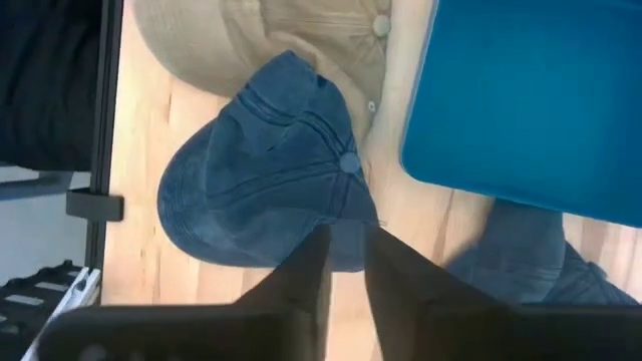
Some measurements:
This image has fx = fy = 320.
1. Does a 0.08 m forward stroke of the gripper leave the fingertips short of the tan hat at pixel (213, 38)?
Yes.
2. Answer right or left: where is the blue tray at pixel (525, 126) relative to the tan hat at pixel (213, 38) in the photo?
Right.
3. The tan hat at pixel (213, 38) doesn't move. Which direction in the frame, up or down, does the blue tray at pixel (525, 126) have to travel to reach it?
Up.
